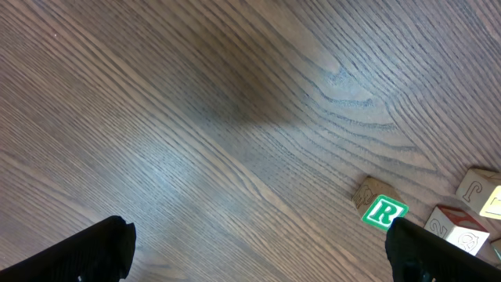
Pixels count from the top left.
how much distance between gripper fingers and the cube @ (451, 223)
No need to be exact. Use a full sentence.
From the end effector fingertips to the cube @ (451, 223) it is 22 centimeters.

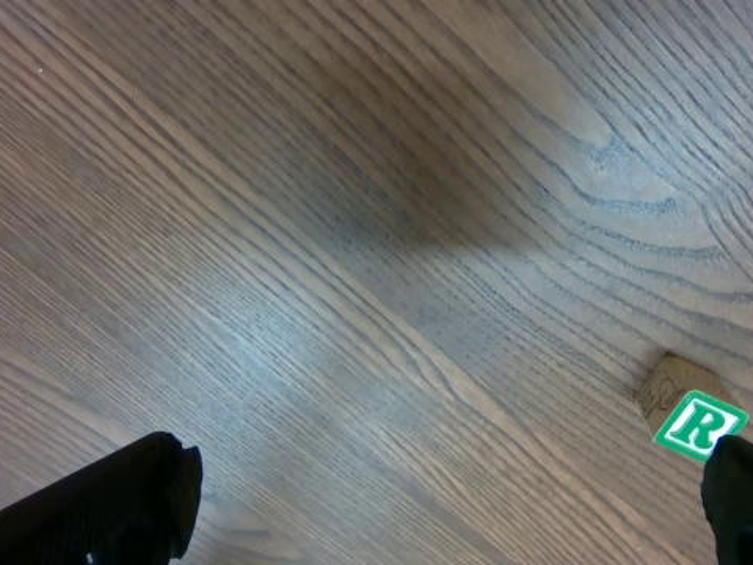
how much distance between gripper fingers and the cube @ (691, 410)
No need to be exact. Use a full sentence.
From the end effector fingertips to the cube @ (691, 410) it is 16 centimeters.

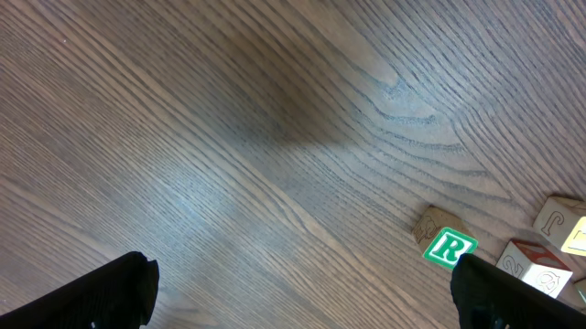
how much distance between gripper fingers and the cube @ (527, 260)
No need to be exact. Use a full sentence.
From the end effector fingertips to the cube @ (527, 260) it is 22 centimeters.

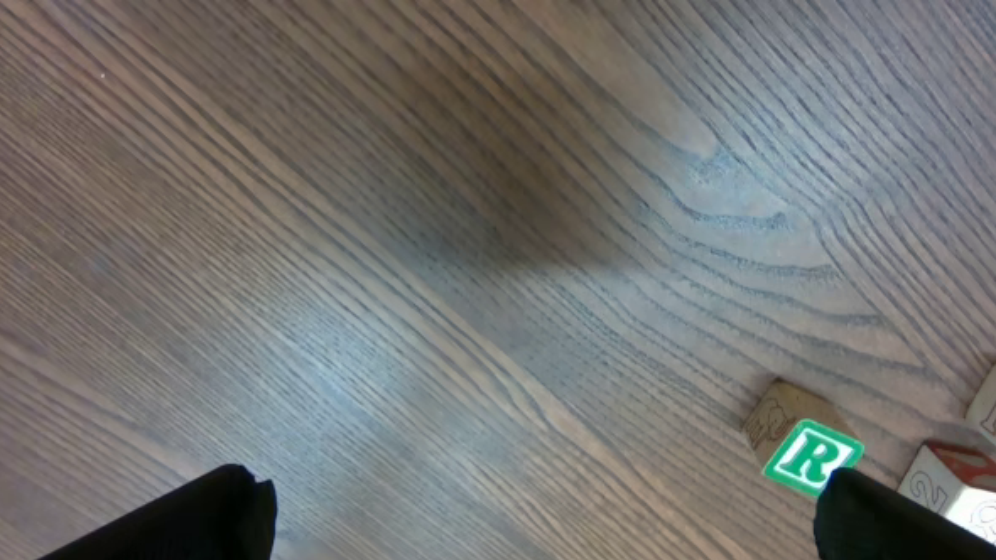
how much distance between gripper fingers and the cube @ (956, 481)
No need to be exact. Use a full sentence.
From the end effector fingertips to the cube @ (956, 481) it is 22 centimeters.

